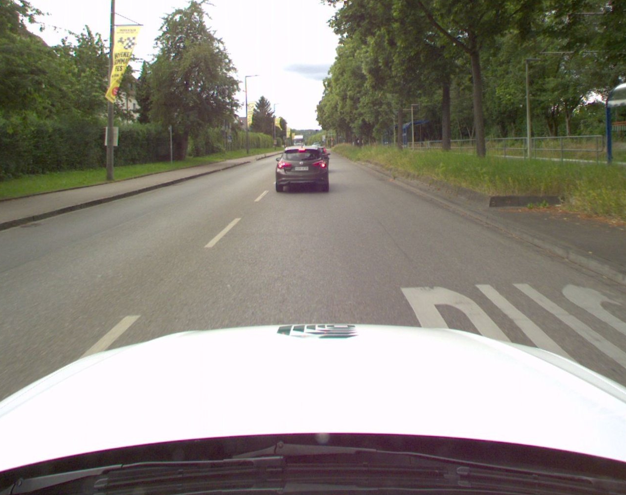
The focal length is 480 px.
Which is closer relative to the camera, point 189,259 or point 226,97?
point 189,259

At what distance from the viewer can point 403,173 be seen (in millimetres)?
20432

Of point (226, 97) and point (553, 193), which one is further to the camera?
point (226, 97)

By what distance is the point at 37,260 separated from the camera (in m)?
7.26

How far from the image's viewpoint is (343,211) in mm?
11132

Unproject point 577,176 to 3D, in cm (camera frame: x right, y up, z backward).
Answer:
(583, 154, -1045)

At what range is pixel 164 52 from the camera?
36315 mm

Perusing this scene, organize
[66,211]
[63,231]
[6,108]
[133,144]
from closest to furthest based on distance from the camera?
[63,231] < [66,211] < [6,108] < [133,144]

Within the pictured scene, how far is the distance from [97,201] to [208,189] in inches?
177

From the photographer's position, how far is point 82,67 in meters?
28.8

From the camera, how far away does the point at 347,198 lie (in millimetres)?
13835

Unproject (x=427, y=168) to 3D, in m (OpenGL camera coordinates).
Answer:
(4.02, 2.76, -16.52)

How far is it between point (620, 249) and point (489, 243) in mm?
1713

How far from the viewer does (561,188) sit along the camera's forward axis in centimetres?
1069

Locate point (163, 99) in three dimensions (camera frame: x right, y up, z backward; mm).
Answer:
(-11967, 11557, -36412)

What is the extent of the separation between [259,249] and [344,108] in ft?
162

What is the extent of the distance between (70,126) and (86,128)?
1544 mm

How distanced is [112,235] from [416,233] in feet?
18.3

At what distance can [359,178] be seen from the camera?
21367mm

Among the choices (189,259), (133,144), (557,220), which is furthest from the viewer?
(133,144)

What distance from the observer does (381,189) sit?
16.6 metres

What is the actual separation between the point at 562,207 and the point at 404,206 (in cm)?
351

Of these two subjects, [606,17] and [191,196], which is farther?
[191,196]
